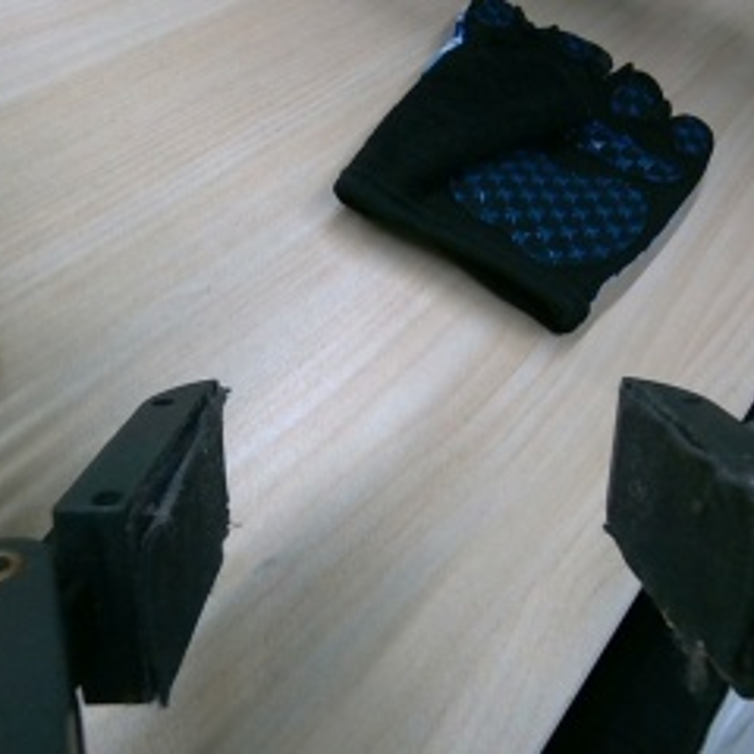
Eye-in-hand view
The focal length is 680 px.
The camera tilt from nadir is 33 deg.
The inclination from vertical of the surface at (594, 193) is 81 deg.
